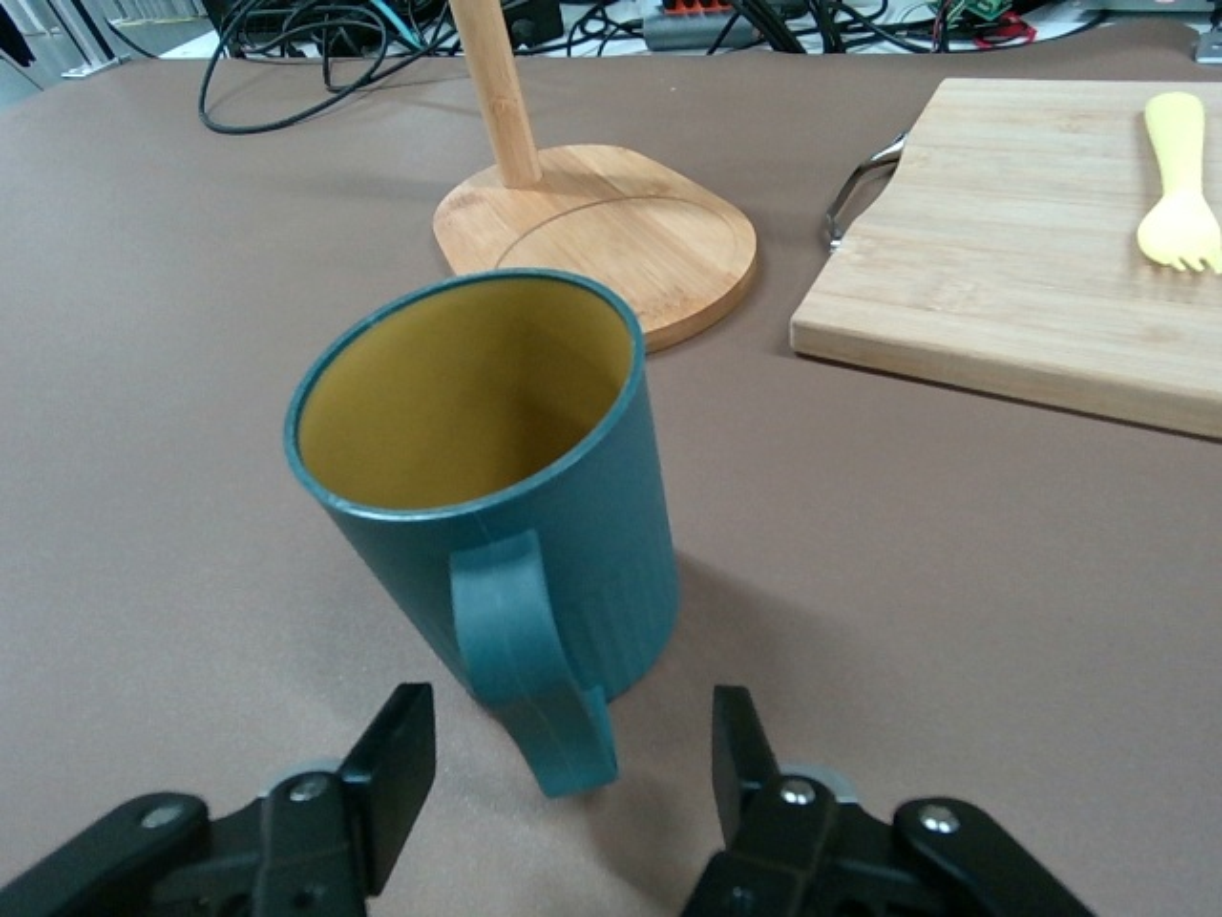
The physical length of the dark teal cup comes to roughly one hundred eighteen millimetres.
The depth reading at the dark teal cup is two hundred twenty-seven millimetres.
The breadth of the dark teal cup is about sixty-nine millimetres.
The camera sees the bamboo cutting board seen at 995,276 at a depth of two hundred eighty-five millimetres.
